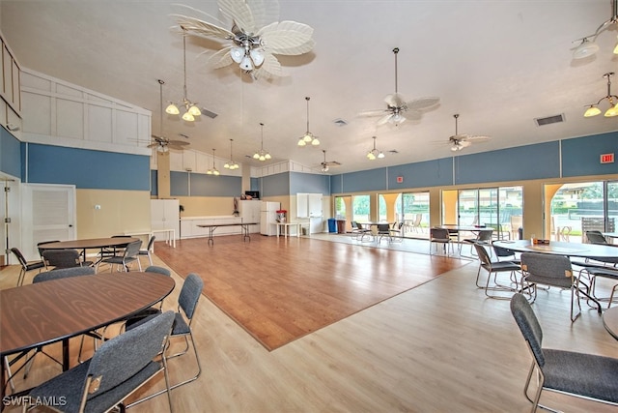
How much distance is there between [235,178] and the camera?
1266cm

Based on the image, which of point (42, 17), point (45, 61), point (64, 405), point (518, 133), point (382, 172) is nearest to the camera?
point (64, 405)

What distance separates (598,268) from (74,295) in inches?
238

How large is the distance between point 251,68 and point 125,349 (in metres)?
2.86

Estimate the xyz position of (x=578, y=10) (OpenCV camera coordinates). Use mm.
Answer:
(3582, -2602, 3117)

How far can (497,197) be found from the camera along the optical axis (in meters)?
8.09

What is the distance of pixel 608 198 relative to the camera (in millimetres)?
6348

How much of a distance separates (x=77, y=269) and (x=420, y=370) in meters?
3.44

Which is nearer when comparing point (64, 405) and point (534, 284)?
point (64, 405)

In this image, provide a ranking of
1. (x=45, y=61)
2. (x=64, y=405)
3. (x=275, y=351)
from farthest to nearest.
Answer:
1. (x=45, y=61)
2. (x=275, y=351)
3. (x=64, y=405)

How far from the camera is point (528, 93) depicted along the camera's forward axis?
4.94 metres

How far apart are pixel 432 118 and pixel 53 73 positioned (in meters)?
9.68

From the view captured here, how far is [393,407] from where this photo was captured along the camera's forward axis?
1.67 m

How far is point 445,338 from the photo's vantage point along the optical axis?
2521 millimetres

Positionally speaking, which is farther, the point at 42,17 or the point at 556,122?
the point at 556,122

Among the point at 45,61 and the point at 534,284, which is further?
the point at 45,61

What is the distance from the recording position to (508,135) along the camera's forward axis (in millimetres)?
6969

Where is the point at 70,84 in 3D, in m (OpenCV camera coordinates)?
(-6.27, -3.19, 6.16)

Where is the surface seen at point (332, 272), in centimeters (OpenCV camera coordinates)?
(51, 141, 506)

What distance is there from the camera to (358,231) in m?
8.88

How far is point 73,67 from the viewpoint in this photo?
549 centimetres

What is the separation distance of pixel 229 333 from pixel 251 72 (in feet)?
11.2

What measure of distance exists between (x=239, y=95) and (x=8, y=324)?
5.87m
